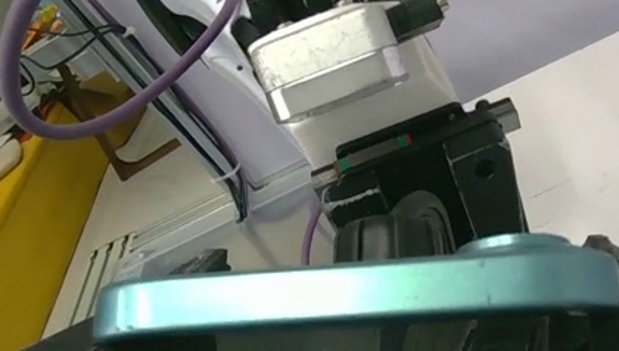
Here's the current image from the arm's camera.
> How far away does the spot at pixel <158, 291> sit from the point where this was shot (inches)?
About 3.7 inches
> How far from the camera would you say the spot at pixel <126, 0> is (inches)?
About 28.0 inches
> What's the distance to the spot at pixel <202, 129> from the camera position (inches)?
About 34.0 inches
